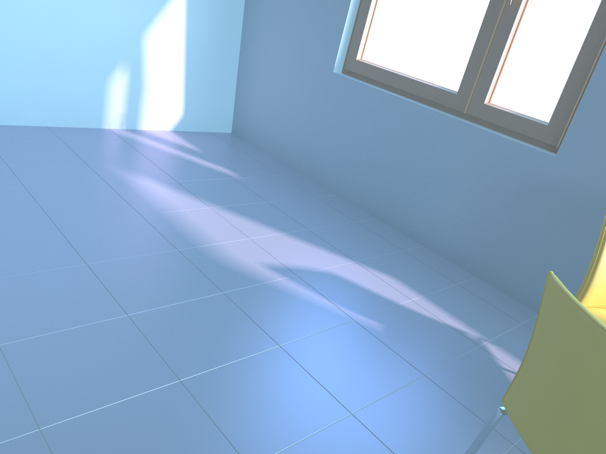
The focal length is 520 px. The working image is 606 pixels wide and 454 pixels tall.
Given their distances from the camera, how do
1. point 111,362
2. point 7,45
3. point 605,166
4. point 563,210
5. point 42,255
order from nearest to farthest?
point 111,362 → point 42,255 → point 605,166 → point 563,210 → point 7,45

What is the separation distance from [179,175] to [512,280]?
1.89m

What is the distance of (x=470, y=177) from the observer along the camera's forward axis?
8.83ft

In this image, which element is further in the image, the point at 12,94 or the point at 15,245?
the point at 12,94

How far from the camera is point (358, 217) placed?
311 cm

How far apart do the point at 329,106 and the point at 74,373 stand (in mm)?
2360

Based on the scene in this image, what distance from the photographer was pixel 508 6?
2509 millimetres

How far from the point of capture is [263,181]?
3.30 metres

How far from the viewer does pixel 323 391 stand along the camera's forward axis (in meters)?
1.66

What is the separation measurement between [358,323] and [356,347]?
164 millimetres

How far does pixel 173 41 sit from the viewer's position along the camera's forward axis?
3.57 meters

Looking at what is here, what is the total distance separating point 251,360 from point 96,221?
1.06m

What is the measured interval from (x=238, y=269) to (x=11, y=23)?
199 cm

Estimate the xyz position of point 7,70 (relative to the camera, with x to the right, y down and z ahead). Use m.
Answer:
(-1.69, -0.90, 3.00)

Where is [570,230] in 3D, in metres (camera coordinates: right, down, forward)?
(1.21, 0.01, 2.36)

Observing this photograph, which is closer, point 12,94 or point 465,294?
point 465,294

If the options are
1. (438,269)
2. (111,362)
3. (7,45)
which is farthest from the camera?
(7,45)

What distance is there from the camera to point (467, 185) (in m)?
2.71

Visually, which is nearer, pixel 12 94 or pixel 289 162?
pixel 12 94

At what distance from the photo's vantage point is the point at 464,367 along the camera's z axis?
1956mm

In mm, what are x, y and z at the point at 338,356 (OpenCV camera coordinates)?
(123, 454, 1836)

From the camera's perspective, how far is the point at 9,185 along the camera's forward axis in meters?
2.42

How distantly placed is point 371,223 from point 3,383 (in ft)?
6.93
